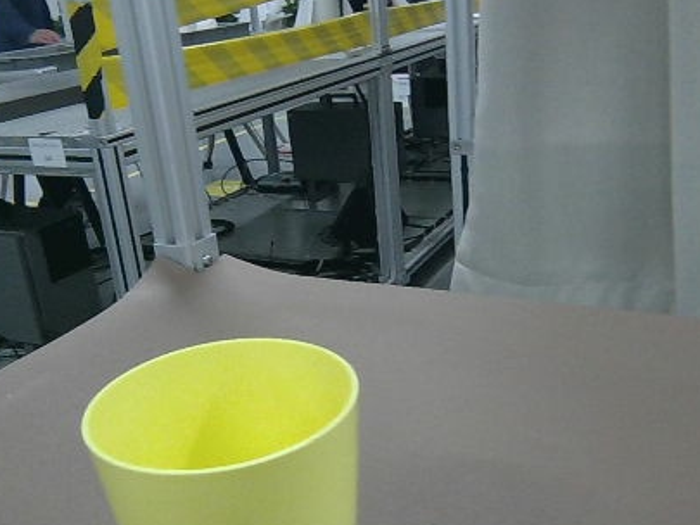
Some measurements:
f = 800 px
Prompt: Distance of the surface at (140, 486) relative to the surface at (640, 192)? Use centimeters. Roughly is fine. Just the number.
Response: 95

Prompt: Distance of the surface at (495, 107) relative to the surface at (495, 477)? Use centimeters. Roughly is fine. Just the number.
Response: 79

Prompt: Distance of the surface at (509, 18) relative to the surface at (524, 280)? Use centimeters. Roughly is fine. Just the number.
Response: 35

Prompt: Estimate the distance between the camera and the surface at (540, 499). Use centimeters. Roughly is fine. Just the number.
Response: 31

